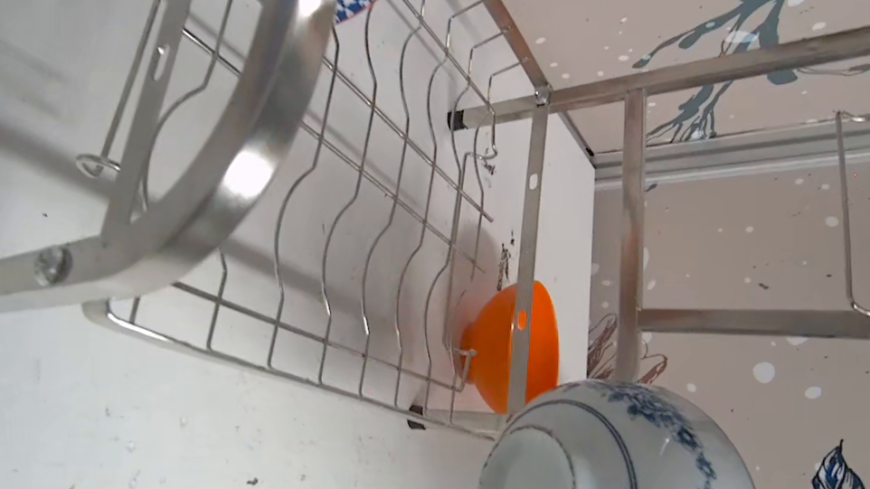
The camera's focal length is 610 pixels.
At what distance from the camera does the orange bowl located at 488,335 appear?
47.2 centimetres

